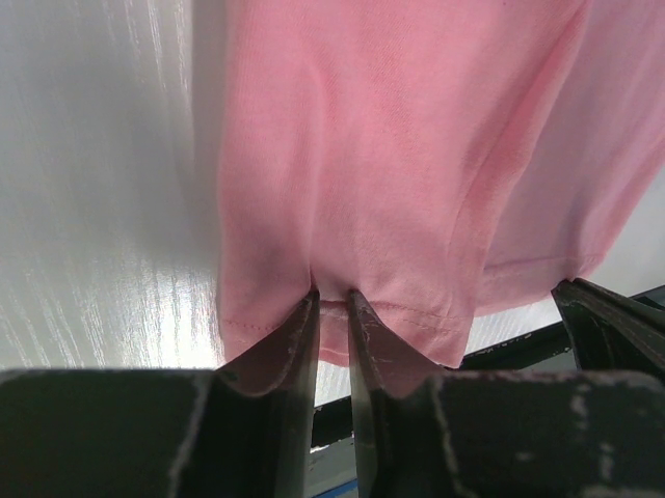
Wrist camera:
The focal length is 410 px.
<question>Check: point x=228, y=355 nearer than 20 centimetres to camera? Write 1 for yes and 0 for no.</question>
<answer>1</answer>
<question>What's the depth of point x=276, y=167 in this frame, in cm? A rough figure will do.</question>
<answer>11 centimetres.</answer>
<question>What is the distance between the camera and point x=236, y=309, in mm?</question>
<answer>136 millimetres.</answer>
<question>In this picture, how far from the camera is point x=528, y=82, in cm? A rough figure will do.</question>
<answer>13 centimetres.</answer>
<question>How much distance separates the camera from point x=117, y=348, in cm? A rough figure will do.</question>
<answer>12 centimetres.</answer>
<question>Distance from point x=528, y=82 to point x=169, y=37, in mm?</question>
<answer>112 millimetres.</answer>
